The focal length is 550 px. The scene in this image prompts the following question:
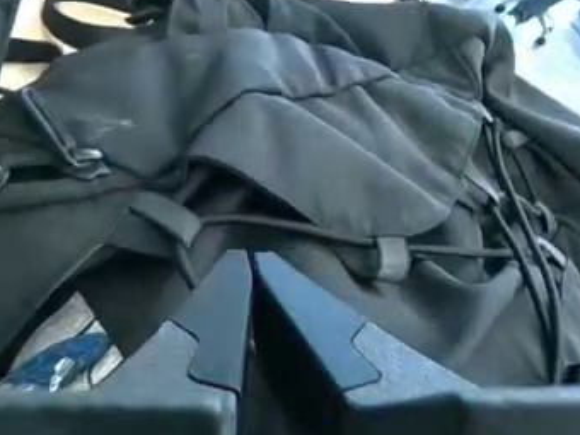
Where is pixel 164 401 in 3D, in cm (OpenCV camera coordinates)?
(-0.8, 1.2, 3.5)

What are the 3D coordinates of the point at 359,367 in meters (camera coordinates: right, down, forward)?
(0.008, 0.017, 0.065)

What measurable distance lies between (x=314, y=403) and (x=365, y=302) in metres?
0.138

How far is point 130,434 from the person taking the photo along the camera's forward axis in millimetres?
34

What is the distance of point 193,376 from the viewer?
61mm

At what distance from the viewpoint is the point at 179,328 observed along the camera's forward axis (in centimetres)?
7.2

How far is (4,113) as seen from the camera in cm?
17.9

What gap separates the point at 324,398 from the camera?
65 millimetres

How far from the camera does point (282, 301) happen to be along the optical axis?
83 millimetres

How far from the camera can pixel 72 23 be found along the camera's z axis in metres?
0.341

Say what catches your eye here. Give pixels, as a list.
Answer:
- cord [256,222]

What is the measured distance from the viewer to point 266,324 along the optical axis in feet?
0.295

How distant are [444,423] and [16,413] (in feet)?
0.094

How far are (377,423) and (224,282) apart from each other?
0.042m

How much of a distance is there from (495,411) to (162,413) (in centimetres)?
2.1
